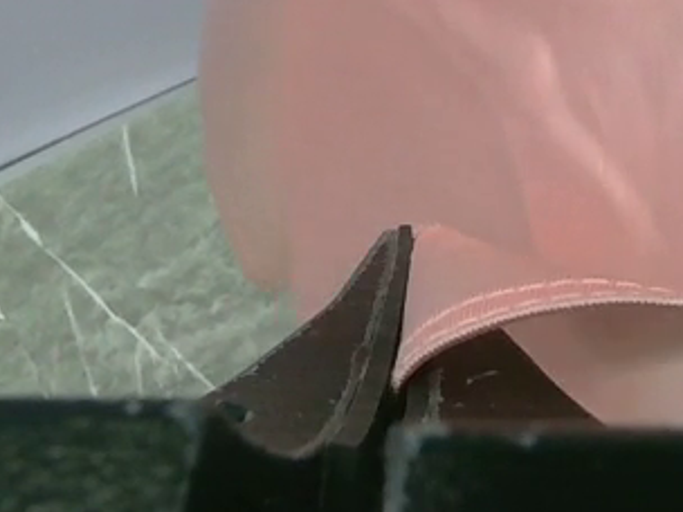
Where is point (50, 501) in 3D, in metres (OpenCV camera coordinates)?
(-0.010, 0.009, 0.035)

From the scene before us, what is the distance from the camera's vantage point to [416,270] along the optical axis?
127 millimetres

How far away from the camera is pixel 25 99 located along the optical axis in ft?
1.962

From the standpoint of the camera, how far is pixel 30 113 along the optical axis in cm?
60.8

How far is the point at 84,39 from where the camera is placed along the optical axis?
1.929 ft

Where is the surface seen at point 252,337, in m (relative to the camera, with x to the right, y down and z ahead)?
(-0.049, 0.045, 0.520)

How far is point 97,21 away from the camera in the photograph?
0.583 metres

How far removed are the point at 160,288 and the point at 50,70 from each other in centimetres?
16.9

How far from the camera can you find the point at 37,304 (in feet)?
1.793

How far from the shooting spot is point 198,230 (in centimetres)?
56.7

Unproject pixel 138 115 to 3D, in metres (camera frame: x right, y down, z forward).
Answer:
(-0.141, -0.099, 0.631)

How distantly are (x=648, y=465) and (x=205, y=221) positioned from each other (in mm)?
548

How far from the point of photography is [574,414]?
77mm

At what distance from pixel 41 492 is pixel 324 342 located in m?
0.065

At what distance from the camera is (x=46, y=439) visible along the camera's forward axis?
0.118ft

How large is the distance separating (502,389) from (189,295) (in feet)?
1.532
